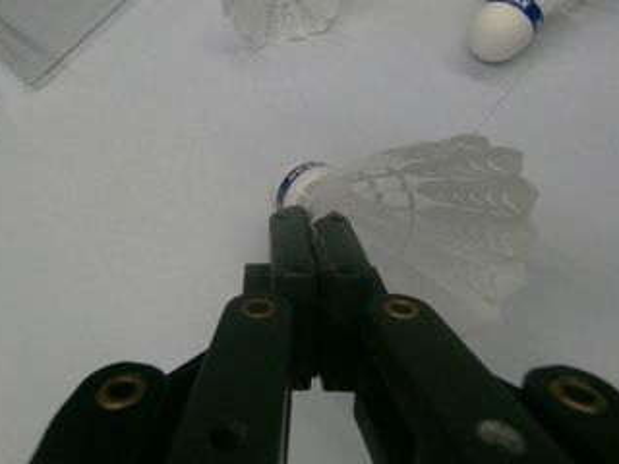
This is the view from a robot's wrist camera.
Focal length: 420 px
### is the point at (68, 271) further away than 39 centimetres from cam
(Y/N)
N.

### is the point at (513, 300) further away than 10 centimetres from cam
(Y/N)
Y.

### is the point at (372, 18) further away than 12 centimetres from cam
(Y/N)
Y.

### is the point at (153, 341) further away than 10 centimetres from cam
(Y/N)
Y.

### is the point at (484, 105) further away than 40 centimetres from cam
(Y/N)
N.

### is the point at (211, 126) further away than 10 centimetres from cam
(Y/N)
Y.

